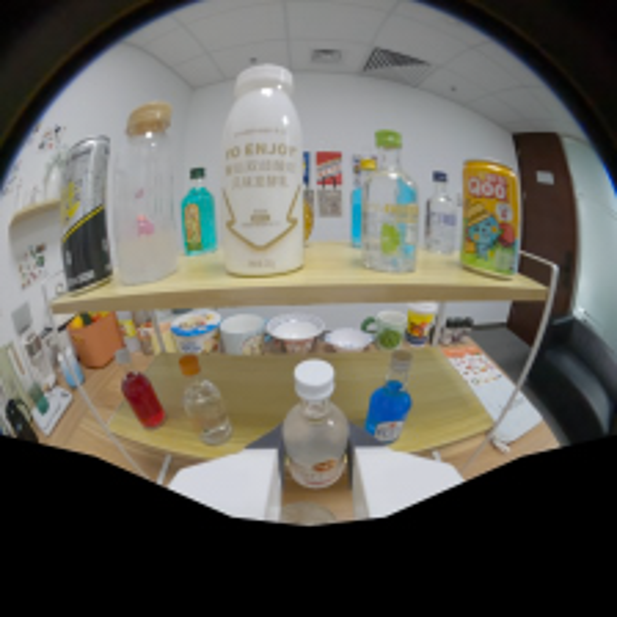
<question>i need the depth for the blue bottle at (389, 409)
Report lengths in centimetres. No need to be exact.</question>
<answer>19 centimetres.</answer>
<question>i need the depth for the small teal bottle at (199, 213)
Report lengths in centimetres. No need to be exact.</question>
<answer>22 centimetres.</answer>
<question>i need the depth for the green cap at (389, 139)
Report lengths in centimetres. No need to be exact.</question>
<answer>12 centimetres.</answer>
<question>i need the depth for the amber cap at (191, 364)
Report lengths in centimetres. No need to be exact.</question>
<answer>18 centimetres.</answer>
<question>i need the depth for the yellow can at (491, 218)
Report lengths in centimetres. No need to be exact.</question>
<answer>13 centimetres.</answer>
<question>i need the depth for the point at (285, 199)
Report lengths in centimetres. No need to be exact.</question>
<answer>12 centimetres.</answer>
